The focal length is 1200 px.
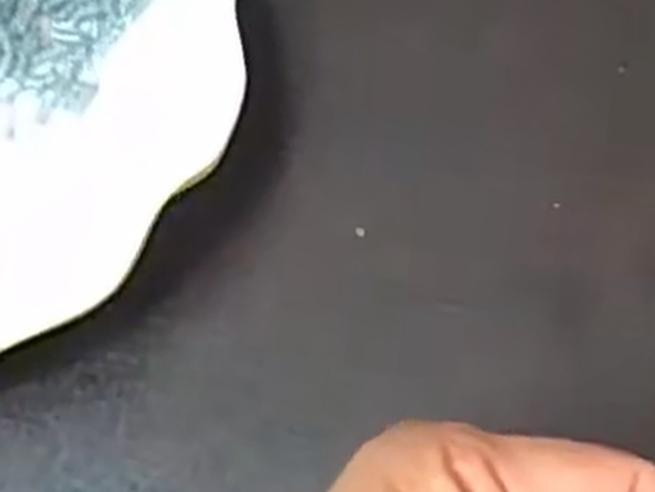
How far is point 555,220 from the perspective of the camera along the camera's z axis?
29.3 centimetres

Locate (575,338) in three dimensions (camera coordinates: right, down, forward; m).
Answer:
(0.060, 0.022, 0.285)

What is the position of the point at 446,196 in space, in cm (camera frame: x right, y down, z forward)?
(3.0, -1.2, 30.1)

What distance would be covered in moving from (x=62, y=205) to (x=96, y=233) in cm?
1.5

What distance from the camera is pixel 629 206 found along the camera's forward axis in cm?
29.1

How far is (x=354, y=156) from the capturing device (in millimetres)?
305

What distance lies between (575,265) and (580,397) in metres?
0.03

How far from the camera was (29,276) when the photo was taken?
29.5 centimetres

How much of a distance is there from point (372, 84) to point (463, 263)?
5.2 centimetres

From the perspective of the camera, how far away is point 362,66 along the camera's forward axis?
31.2cm

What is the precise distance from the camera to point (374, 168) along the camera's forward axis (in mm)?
304

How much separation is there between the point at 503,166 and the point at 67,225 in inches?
4.16

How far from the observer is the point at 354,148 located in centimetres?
30.5

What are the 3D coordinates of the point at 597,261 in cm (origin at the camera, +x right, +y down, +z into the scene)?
(6.6, 0.4, 28.8)

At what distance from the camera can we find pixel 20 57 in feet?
1.06

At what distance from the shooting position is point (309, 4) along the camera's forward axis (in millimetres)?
318
